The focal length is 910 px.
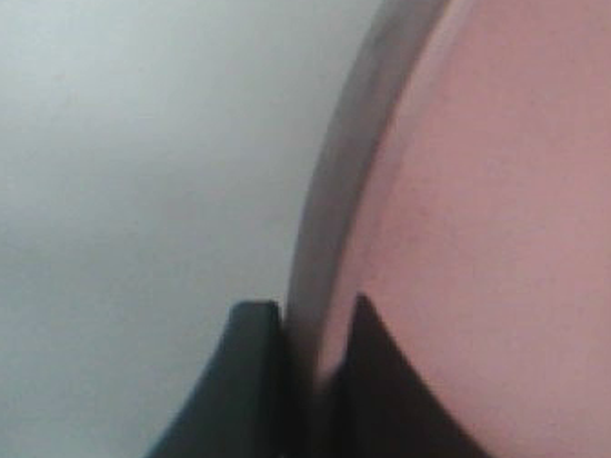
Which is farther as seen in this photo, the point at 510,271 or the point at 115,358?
the point at 115,358

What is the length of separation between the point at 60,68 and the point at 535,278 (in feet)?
0.367

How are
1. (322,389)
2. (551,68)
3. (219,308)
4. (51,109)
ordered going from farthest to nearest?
(219,308) > (51,109) > (551,68) > (322,389)

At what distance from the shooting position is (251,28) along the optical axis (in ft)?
0.678

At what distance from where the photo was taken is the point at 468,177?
121 millimetres

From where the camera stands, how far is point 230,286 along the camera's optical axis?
0.747 feet

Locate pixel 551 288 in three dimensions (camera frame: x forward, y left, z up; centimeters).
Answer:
(13.4, -3.5, -0.8)

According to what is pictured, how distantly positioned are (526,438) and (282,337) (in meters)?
0.051

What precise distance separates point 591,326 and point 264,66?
0.337 ft

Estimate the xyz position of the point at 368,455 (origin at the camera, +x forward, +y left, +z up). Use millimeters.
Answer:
(84, -6, -20)

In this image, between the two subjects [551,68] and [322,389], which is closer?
[322,389]

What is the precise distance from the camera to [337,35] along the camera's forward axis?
0.711ft

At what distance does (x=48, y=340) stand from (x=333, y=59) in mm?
94

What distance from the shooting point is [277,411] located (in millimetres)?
97

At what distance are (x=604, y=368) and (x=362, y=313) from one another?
0.053m

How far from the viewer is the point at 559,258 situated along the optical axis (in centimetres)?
13.3

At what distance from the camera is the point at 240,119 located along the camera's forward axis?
0.696 feet

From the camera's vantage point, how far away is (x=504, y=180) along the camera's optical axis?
0.124 metres

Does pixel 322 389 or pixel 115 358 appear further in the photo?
pixel 115 358

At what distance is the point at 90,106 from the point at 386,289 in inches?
4.02

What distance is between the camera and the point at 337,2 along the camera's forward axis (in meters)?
0.214

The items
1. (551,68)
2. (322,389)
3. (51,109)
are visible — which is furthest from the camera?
(51,109)

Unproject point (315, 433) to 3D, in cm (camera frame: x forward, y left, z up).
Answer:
(9.5, -0.1, -2.0)
